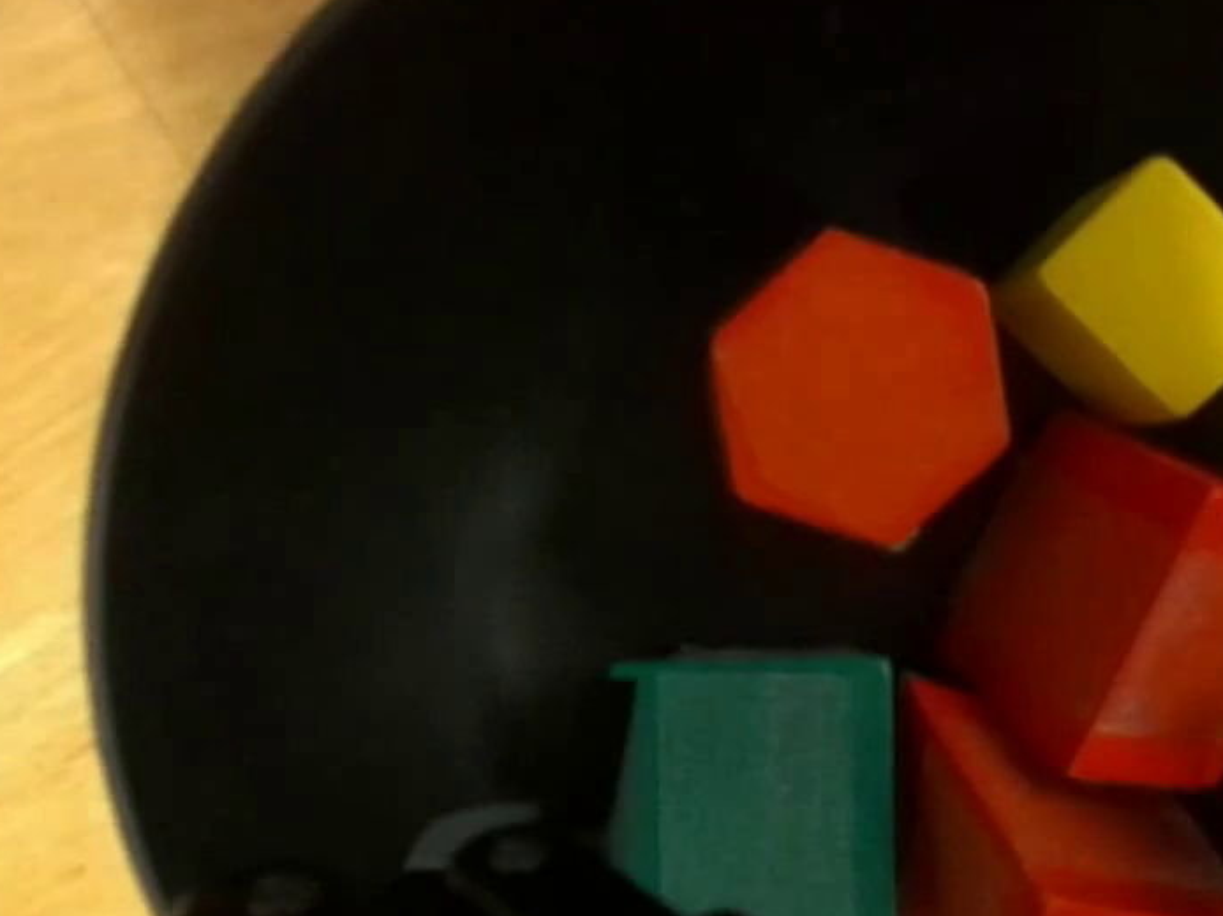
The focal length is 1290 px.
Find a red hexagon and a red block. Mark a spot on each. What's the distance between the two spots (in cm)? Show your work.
Red hexagon: pixel (855, 353), depth ≈ 15.5 cm
Red block: pixel (1144, 582), depth ≈ 15.4 cm
Offset across the image ≈ 4.4 cm
Depth offset = 15.5 − 15.4 = 0.1 cm
Total distance = √(offset across the image² + depth offset²) = √(4.4² + 0.1²) = 4.4 cm
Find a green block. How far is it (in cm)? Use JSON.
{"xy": [753, 798], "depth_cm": 16.5}
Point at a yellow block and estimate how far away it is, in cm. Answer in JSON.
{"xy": [1144, 300], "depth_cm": 16.0}
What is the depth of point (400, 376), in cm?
15.8
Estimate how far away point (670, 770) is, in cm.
16.4
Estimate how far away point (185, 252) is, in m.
0.120
